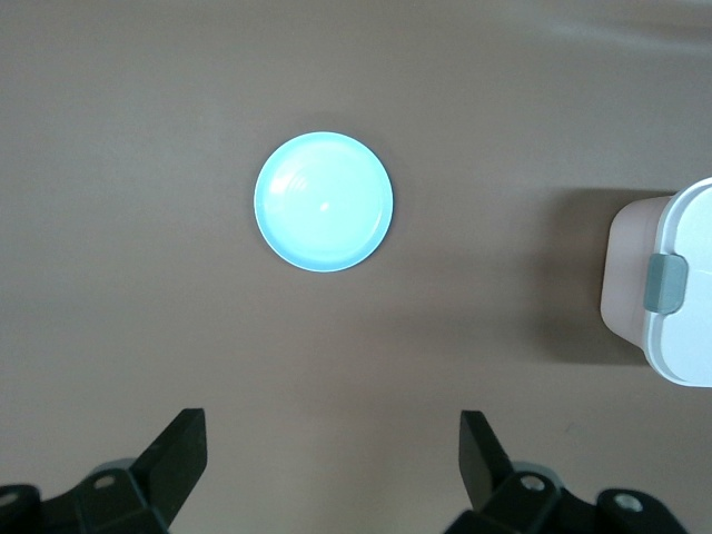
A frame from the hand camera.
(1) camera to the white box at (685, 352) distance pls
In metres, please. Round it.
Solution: 0.48
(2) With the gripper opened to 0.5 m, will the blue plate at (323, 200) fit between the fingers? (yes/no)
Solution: yes
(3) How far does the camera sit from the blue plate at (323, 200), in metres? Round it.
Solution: 0.59
